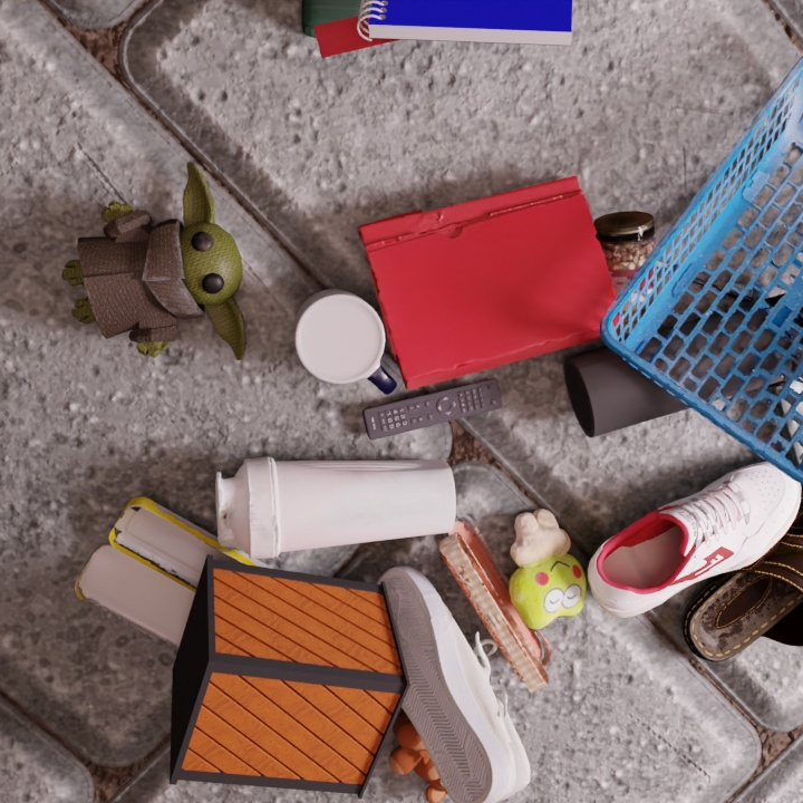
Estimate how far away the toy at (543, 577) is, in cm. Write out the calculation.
Edges: (541, 508), (541, 630)
True size across the view ≈ 12.2 cm
Apparent size = 630 − 508 = 122 px
Focal length ≈ 1020 px
Distance = focal length × true size ÷ apparent size = 1020 × 12.2 ÷ 122 = 102.0 cm
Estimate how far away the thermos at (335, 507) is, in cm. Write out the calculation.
Edges: (216, 507), (456, 507)
True size across the view ≈ 22.7 cm
Apparent size = 456 − 216 = 240 px
Distance = focal length × true size ÷ apparent size = 1020 × 22.7 ÷ 240 = 96.5 cm
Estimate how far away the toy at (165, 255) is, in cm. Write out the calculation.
Edges: (107, 205), (241, 359)
True size across the view ≈ 18.2 cm
Apparent size = √((241 − 107)² + (359 − 205)²) = 204 px
Distance = focal length × true size ÷ apparent size = 1020 × 18.2 ÷ 204 = 91.0 cm
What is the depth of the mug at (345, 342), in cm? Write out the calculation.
Edges: (343, 290), (343, 384)
True size across the view ≈ 8.6 cm
Apparent size = 384 − 290 = 94 px
Distance = focal length × true size ÷ apparent size = 1020 × 8.6 ÷ 94 = 93.3 cm
